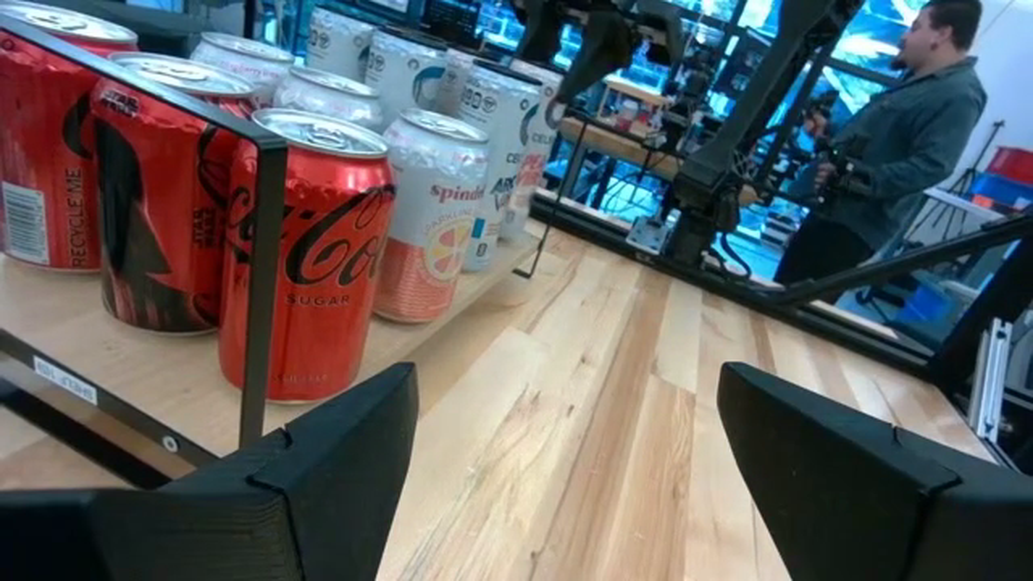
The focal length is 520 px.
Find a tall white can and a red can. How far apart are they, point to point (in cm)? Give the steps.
Tall white can: at (407, 54), depth ≈ 37.4 cm
Red can: at (339, 191), depth ≈ 19.9 cm
Offset across the image ≈ 13.4 cm
Depth offset = 37.4 - 19.9 = 17.5 cm
Total distance = √(offset across the image² + depth offset²) = √(13.4² + 17.5²) = 22.0 cm
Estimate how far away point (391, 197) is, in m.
0.221
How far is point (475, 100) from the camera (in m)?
0.371
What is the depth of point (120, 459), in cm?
24.6
